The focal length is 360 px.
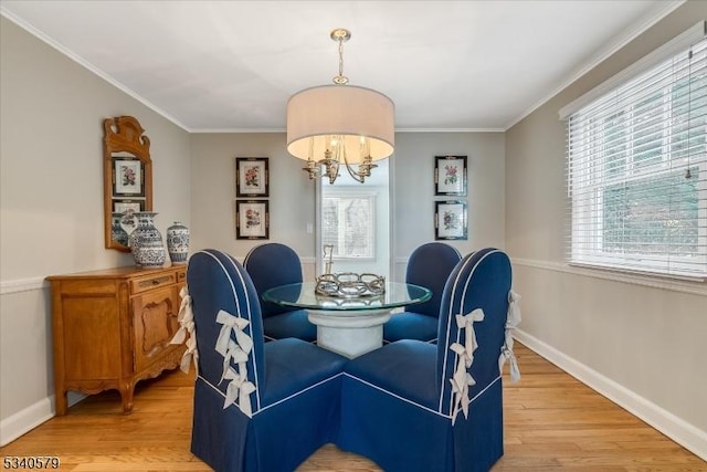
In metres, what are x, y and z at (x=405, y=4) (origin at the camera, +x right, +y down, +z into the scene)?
(0.27, -1.20, 1.87)

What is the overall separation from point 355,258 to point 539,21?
479 centimetres

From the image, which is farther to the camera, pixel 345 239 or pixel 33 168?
pixel 345 239

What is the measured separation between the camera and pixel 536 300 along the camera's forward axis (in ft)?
11.0

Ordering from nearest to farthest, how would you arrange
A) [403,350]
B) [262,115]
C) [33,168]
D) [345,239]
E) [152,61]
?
[403,350] → [33,168] → [152,61] → [262,115] → [345,239]

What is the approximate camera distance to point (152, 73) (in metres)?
2.64

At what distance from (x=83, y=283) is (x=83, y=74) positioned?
4.68 feet

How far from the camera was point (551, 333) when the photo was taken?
3062 millimetres

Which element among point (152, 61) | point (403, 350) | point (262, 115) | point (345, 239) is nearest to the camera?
point (403, 350)

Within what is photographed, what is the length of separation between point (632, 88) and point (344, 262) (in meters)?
4.85

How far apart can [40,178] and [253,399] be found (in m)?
1.86

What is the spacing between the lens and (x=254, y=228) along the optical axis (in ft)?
13.1

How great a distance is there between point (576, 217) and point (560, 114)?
0.84 m

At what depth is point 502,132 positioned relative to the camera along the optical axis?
400 centimetres

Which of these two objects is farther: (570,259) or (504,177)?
(504,177)

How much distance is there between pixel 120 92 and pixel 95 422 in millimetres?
2358

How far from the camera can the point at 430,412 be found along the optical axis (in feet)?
4.62

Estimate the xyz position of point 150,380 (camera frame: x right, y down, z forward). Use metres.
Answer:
(-1.49, 1.07, 2.66)

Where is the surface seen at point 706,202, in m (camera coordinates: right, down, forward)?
(1.71, -0.16, 1.74)

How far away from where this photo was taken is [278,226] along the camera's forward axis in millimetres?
4004

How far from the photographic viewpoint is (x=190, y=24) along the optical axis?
2.03 metres

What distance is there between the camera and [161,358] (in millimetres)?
2523

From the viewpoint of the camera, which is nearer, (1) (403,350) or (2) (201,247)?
(1) (403,350)
